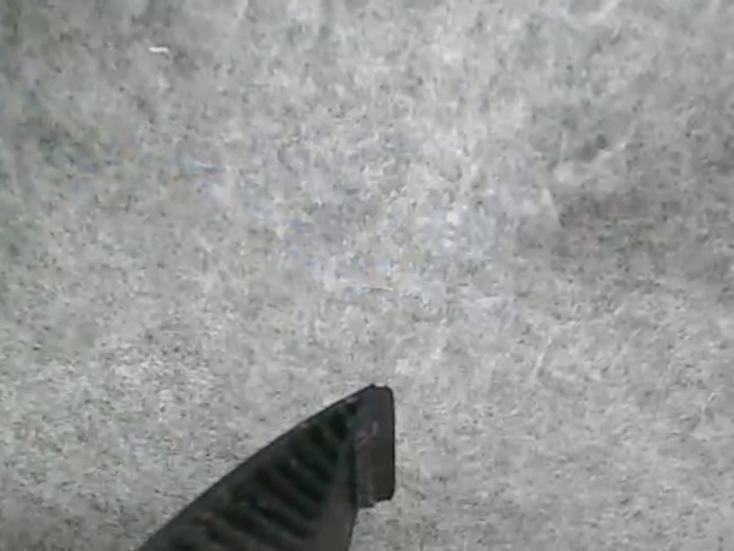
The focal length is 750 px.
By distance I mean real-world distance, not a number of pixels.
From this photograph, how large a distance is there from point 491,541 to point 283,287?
90 millimetres

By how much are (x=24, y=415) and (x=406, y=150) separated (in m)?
0.118

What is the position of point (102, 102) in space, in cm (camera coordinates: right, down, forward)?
(-5.3, -3.5, 15.9)

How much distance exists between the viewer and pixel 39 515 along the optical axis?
21.1 cm

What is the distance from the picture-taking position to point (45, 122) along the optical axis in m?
0.162

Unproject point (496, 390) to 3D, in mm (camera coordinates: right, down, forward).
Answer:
(31, 28, 178)

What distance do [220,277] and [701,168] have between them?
4.21 inches

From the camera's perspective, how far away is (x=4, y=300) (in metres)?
0.182

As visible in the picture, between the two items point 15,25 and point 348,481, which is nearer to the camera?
point 348,481

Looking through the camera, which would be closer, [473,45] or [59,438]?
[473,45]

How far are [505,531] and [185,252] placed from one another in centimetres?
10.9

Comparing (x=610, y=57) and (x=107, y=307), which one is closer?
(x=610, y=57)

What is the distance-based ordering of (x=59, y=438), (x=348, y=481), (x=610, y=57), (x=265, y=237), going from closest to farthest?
1. (x=348, y=481)
2. (x=610, y=57)
3. (x=265, y=237)
4. (x=59, y=438)

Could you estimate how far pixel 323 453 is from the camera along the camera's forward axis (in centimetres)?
11.1

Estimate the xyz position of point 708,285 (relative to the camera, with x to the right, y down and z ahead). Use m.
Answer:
(0.076, 0.002, 0.161)

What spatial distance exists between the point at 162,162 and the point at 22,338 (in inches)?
2.31

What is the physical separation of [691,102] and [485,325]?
0.065 metres

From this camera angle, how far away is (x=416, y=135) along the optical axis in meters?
0.154

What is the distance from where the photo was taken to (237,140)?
159 mm

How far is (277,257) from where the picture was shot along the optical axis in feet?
0.556

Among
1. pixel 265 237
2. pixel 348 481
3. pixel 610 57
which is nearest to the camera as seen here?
pixel 348 481

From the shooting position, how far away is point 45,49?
15.5cm

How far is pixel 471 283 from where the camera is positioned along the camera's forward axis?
0.167 metres
